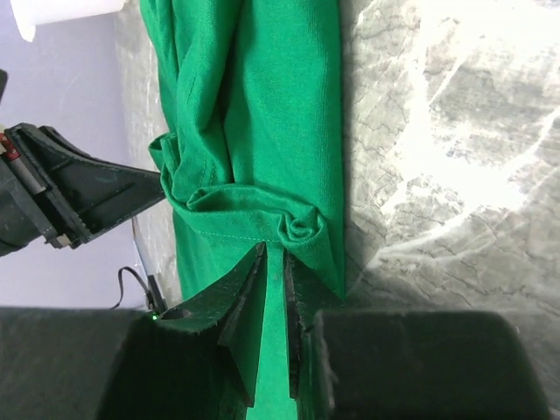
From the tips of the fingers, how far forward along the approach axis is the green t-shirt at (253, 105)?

about 4.5 cm

